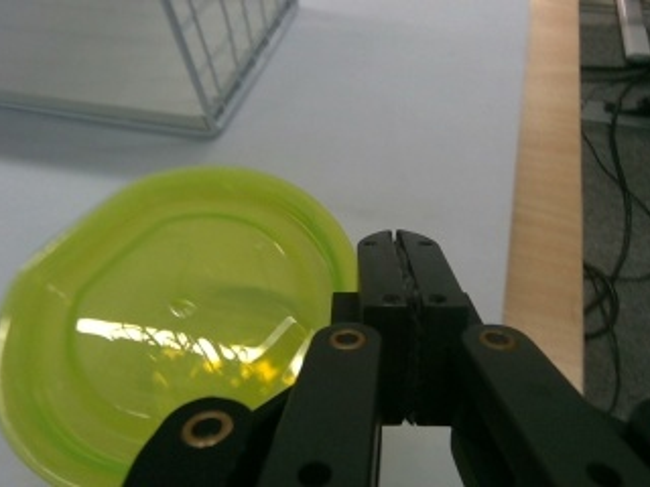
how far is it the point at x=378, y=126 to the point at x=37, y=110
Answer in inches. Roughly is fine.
around 9in
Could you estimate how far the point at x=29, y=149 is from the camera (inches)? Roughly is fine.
around 11in
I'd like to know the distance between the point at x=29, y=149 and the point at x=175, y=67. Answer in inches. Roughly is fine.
around 4in
